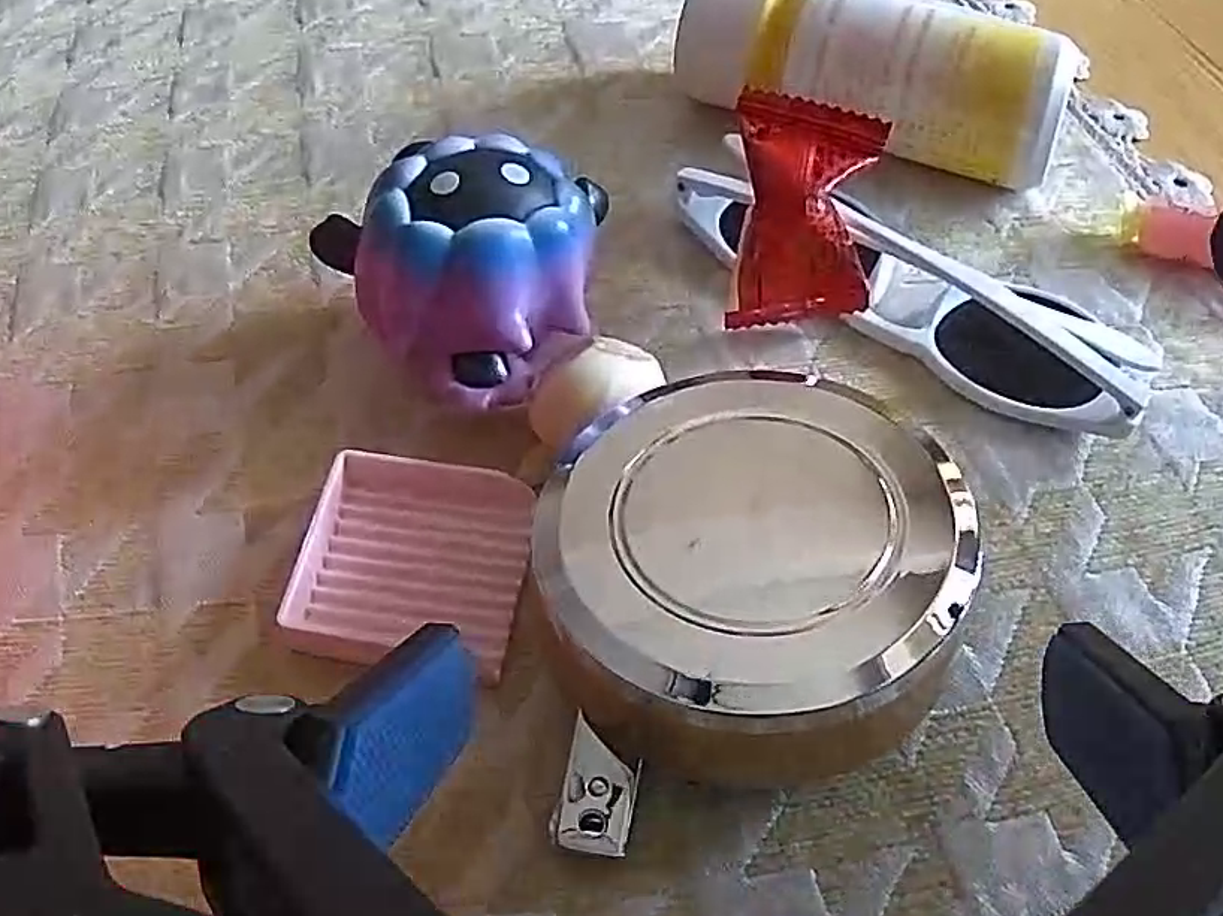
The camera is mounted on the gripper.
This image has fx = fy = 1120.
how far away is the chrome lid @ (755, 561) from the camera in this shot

17.8 cm

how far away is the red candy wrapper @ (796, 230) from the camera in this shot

23.8 cm

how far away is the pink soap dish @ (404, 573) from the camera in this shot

20.2 cm

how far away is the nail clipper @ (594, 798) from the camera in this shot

17.8 cm

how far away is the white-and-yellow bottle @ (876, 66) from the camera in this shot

28.1 cm

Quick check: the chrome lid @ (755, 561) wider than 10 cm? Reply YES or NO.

NO

